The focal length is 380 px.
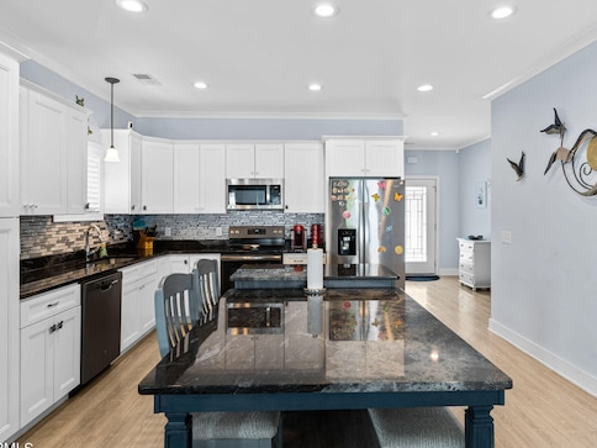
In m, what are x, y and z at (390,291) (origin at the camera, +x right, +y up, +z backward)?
(0.62, -0.45, -2.55)

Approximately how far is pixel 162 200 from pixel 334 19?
329 cm

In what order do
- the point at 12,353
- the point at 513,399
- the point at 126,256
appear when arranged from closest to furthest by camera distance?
the point at 12,353, the point at 513,399, the point at 126,256

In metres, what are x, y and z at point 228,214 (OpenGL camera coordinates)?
(-0.94, 0.14, -5.27)

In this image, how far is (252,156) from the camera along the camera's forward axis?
503 centimetres

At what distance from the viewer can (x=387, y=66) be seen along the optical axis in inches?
136

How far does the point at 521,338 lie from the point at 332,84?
127 inches

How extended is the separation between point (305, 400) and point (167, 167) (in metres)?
4.30

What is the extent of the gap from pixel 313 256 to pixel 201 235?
3.21 metres

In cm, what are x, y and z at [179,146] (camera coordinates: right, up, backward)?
(-154, 102, -504)

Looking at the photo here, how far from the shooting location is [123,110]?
4918 millimetres

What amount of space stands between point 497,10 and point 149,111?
4287mm

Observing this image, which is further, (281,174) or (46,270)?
(281,174)

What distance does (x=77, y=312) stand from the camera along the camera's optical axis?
2915mm

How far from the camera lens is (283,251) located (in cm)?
479

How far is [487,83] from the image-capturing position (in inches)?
152

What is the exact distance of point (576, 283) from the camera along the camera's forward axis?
2978 millimetres

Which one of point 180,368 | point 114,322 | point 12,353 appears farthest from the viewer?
point 114,322

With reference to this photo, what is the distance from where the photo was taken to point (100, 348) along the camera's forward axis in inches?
127

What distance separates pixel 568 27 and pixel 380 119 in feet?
8.67

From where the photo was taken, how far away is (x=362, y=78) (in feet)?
12.5

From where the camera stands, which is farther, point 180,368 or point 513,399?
point 513,399

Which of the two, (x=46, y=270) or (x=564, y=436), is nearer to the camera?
(x=564, y=436)
